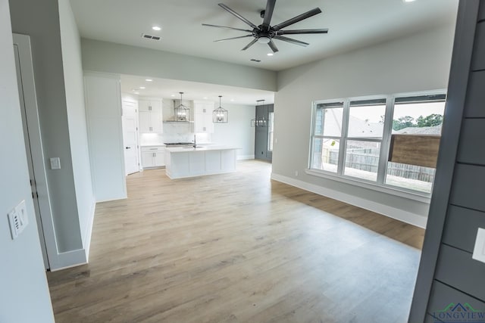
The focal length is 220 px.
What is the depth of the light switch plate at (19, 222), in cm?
93.9
